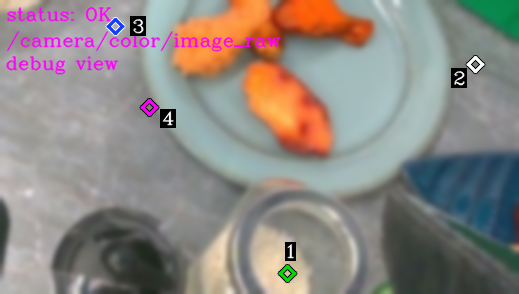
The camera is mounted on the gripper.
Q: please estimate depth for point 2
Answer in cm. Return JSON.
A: {"result_cm": 50.2}
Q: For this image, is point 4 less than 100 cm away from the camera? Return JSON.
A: {"result": true}
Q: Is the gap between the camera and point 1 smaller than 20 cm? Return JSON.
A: {"result": false}
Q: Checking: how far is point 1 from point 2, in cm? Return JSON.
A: {"result_cm": 27.0}
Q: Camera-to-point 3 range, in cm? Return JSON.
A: {"result_cm": 44.9}
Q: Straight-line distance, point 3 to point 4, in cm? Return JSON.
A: {"result_cm": 6.6}
